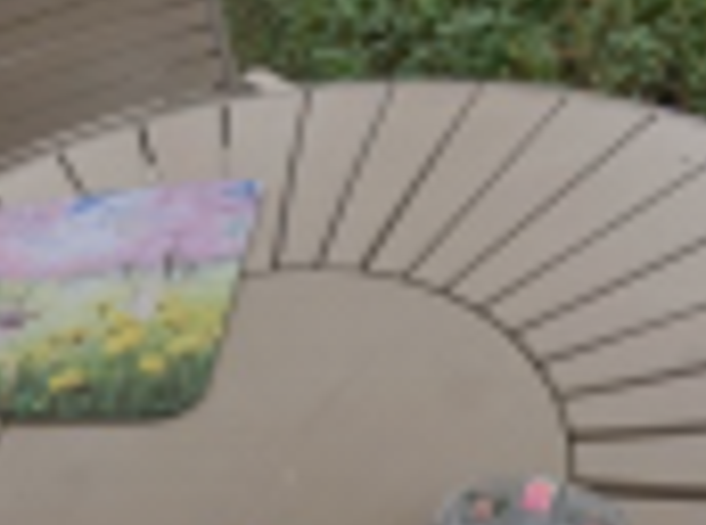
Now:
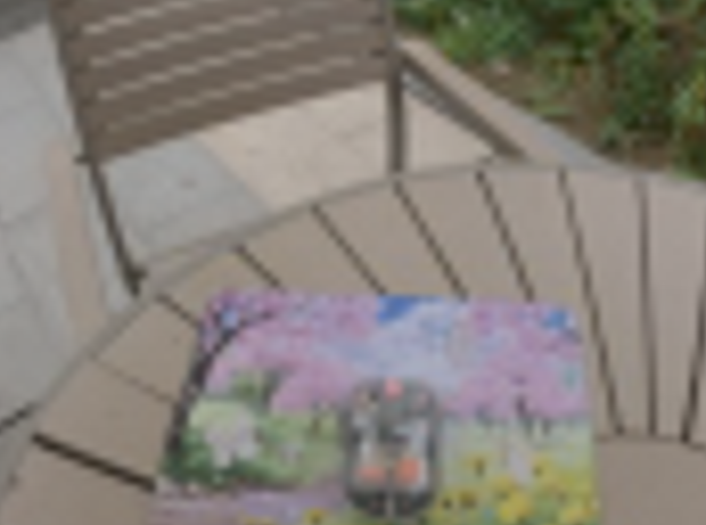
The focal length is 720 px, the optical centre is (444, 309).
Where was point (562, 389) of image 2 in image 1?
[220, 238]
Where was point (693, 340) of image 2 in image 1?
[405, 186]
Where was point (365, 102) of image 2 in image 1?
hidden
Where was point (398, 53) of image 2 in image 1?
[240, 82]
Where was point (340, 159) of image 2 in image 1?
hidden
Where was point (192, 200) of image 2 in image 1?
hidden
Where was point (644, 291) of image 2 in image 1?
[360, 158]
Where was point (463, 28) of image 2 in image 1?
hidden
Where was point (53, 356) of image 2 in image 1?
out of view
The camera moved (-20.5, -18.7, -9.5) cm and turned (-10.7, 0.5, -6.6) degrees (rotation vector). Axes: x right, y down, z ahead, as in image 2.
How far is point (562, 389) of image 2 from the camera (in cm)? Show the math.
Match in image 1: (220, 238)
Lens distortion: too large to triangulate
Estimated depth: about 48.6 cm
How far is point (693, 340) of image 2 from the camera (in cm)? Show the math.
Match in image 1: (405, 186)
Lens distortion: too large to triangulate
Estimated depth: about 52.5 cm
